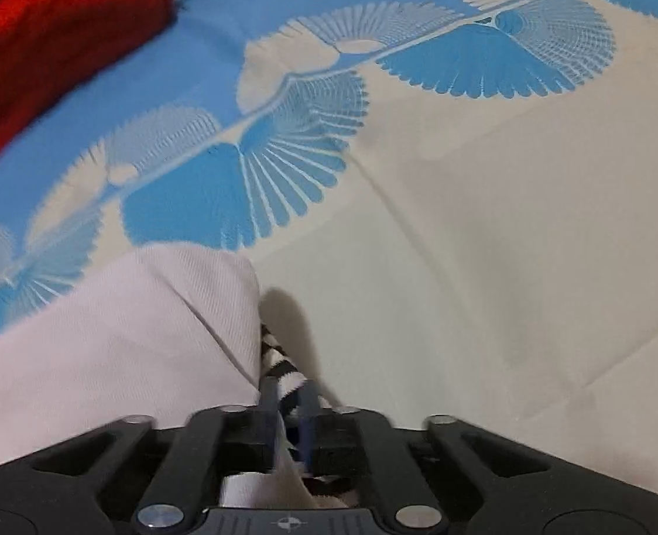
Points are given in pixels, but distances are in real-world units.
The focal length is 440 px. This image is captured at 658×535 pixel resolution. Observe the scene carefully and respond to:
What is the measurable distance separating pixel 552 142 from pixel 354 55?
0.738ft

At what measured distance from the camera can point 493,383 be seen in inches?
7.86

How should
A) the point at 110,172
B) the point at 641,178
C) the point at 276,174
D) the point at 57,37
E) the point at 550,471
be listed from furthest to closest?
the point at 57,37 > the point at 110,172 > the point at 276,174 > the point at 641,178 > the point at 550,471

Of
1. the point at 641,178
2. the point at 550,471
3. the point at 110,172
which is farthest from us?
the point at 110,172

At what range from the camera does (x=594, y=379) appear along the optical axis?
0.600 feet

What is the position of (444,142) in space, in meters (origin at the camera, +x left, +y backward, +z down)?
(-0.084, -0.299, -0.090)

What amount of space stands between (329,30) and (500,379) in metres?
0.423

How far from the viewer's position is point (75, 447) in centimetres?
7.0

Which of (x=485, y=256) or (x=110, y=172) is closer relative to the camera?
(x=485, y=256)

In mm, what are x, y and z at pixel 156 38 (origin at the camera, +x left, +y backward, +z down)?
(296, -658, -410)

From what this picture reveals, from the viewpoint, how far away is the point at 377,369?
0.223 m

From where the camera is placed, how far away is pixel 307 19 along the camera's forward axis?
49.1cm

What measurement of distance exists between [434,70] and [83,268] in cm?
36.7

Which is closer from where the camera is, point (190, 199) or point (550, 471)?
point (550, 471)

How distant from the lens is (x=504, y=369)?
202 mm

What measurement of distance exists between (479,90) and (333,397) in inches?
10.33

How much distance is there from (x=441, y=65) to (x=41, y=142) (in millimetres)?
620

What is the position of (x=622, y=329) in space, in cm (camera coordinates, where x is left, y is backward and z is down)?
(-15.5, -19.0, 3.0)

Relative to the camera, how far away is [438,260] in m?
0.248

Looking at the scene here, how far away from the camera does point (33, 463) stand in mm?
60

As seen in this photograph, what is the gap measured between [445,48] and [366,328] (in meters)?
0.287

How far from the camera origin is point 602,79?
29.0 cm

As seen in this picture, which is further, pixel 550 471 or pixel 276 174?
pixel 276 174
